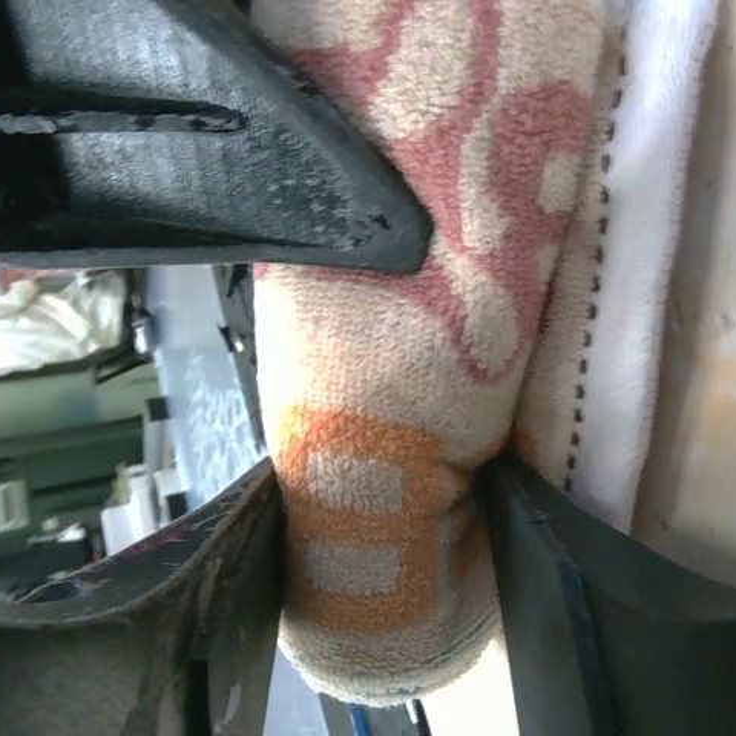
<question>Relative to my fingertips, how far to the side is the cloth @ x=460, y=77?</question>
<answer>right: 1.1 cm</answer>
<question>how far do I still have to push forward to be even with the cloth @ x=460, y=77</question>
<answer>1.4 cm</answer>
